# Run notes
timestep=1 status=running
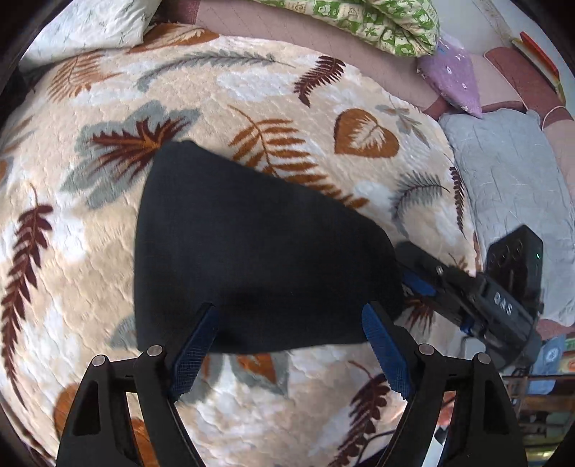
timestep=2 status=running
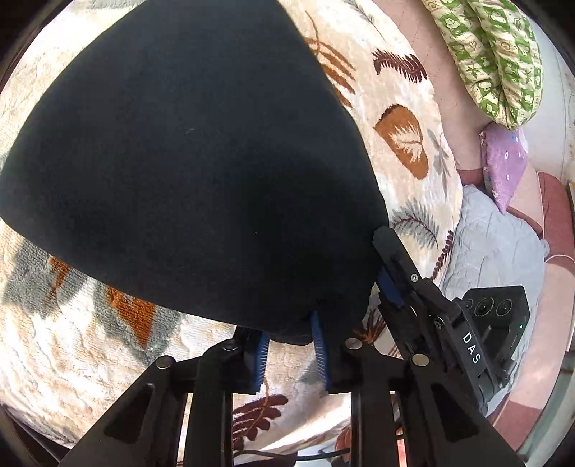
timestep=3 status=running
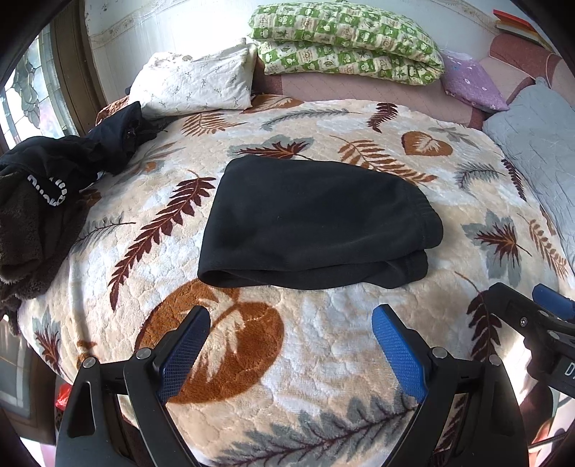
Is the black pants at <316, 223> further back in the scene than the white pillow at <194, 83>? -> No
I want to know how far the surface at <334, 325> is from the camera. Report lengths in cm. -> 17.6 cm, roughly.
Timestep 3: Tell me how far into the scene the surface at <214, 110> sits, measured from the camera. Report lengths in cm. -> Somewhere near 46.5 cm.
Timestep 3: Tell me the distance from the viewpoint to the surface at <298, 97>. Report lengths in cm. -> Estimated at 52.2 cm.
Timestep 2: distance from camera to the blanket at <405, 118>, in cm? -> Close to 19.4 cm.
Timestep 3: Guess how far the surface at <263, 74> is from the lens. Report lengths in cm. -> Somewhere near 48.8 cm.
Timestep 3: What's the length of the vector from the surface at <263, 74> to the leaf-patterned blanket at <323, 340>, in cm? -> I get 64.5 cm.
